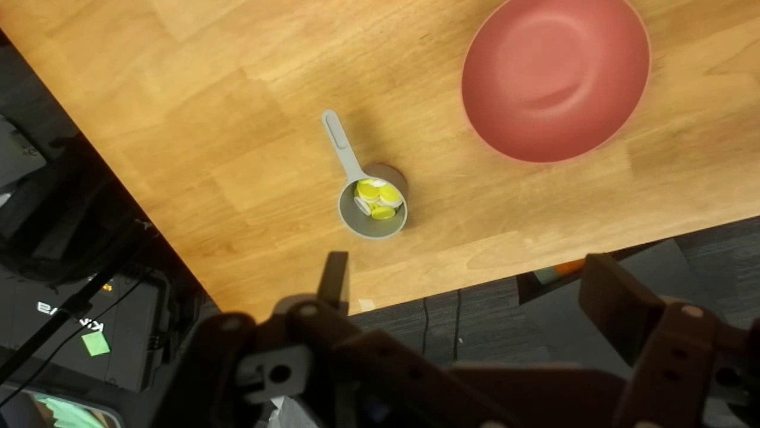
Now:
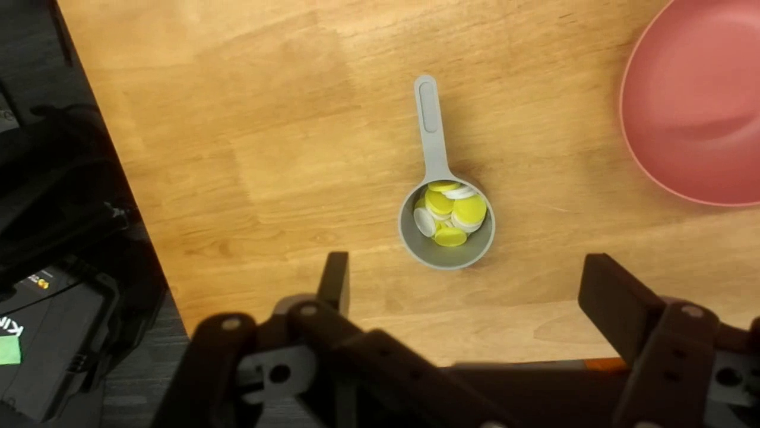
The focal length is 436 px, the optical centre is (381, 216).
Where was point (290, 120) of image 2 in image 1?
[248, 149]
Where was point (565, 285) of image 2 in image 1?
[479, 228]
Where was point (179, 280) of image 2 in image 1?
[204, 275]
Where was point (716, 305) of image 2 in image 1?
[592, 223]
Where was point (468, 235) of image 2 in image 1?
[395, 209]
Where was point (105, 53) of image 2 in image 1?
[100, 126]
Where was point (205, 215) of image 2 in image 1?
[209, 227]
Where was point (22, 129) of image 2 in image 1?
[49, 166]
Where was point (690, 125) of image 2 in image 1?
[533, 99]
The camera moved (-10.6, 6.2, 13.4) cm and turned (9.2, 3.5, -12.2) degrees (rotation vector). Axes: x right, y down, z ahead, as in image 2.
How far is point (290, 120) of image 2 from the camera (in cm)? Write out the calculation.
In image 1: (248, 149)
Lens distortion: small
Without the rotation = (248, 149) rotated by (-9.2, -3.5, 12.2) degrees = (231, 189)
Parallax in y = 189 - 120 = 69 px
Pixels from centre = 189 - 216 = -27 px
Depth = (focal length * move down - pixels from centre * move ahead) / parallax = (436 * 6.2 - (-27) * 13.4) / 69 = (2703.2 - (-361.8)) / 69 = 3065 / 69 = 44.4 cm
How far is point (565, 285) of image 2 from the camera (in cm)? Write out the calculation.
In image 1: (479, 228)
Lens distortion: small
Without the rotation = (479, 228) rotated by (-9.2, -3.5, 12.2) degrees = (441, 316)
Parallax in x = 441 - 565 = -124 px
Pixels from centre = 441 - 381 = 60 px
Depth = (focal length * move right - pixels from centre * move ahead) / parallax = (436 * (-10.6) - 60 * 13.4) / (-124) = (-4621.6 - 804) / (-124) = -5425.6 / (-124) = 43.8 cm
